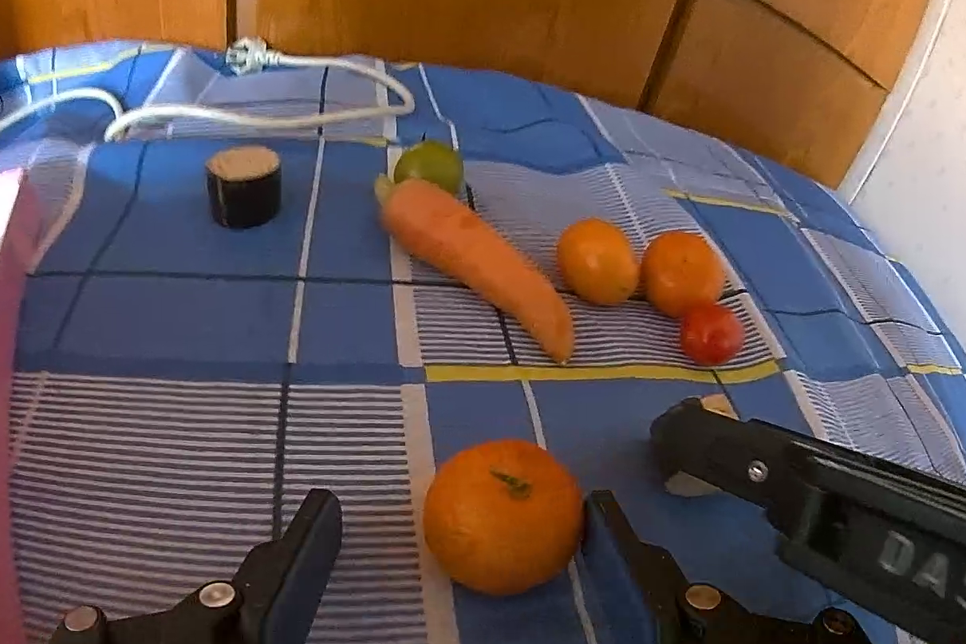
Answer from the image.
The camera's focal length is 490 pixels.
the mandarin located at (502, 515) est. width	3.8 centimeters
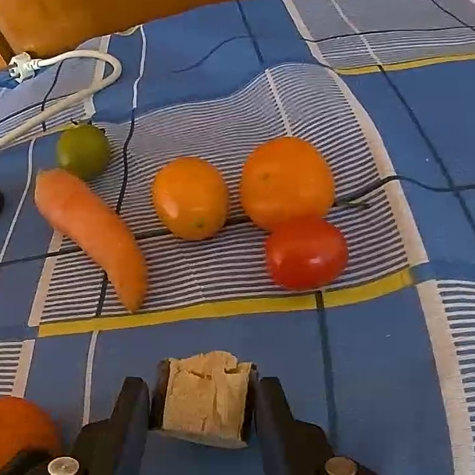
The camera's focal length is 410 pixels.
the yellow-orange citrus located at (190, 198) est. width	3.4 centimeters
